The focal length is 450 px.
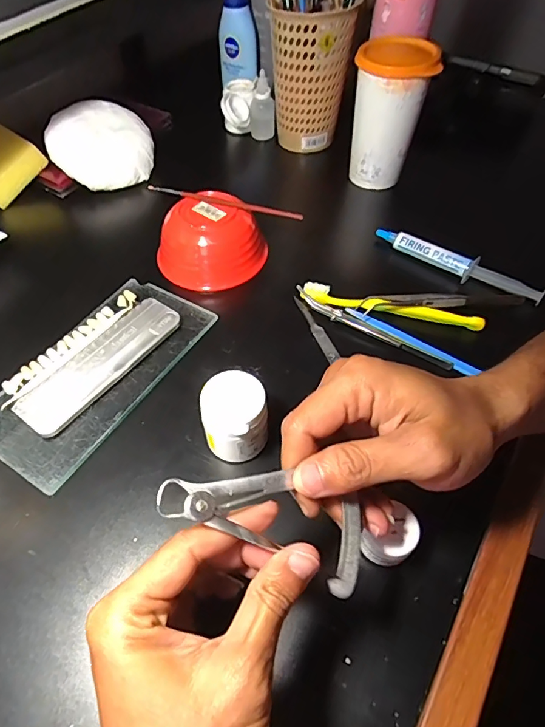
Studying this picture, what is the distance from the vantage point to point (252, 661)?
0.567 feet

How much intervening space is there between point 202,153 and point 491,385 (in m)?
0.72

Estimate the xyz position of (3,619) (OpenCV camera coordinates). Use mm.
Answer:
(-161, 153, 251)

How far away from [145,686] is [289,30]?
56.5 centimetres

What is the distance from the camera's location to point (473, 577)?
0.27 m

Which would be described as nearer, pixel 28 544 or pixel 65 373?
pixel 28 544

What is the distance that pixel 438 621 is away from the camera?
260mm

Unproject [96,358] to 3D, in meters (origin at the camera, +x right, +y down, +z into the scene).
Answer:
(-0.146, -0.003, 0.359)

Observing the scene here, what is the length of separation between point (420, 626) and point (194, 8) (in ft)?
2.43

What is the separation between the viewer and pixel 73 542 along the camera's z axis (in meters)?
0.28

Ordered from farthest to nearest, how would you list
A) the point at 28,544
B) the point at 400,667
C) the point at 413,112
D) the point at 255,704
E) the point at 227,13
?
the point at 227,13
the point at 413,112
the point at 28,544
the point at 400,667
the point at 255,704

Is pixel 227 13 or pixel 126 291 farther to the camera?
pixel 227 13

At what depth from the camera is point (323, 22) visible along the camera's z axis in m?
0.47

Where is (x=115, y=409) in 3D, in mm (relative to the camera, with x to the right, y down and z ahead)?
(-124, 37, 340)

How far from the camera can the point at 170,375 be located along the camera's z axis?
361mm

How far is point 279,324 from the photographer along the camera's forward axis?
0.40 meters

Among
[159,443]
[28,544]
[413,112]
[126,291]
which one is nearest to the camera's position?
[28,544]

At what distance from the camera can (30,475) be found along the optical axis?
12.02 inches

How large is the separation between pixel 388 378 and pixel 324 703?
0.577ft

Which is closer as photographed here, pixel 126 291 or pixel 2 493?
pixel 2 493

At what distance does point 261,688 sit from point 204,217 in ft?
1.20

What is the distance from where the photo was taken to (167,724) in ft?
0.52

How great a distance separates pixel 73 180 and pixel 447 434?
50.0 cm
